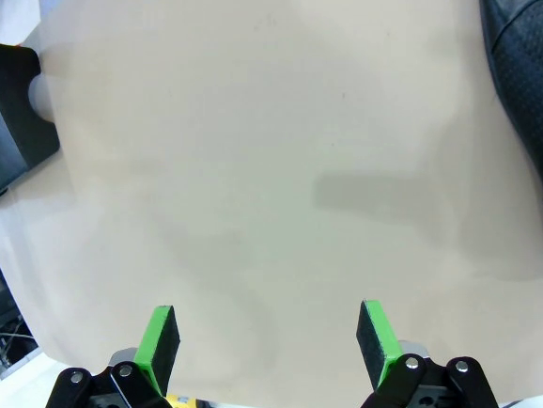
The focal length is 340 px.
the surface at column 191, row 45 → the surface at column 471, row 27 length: 24 centimetres.
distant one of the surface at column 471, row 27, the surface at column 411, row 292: The surface at column 411, row 292.
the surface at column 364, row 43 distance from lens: 23 centimetres.
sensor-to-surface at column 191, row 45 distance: 28 centimetres.
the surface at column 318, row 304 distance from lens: 31 centimetres.
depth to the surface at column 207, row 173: 32 centimetres.
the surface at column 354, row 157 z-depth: 26 centimetres.
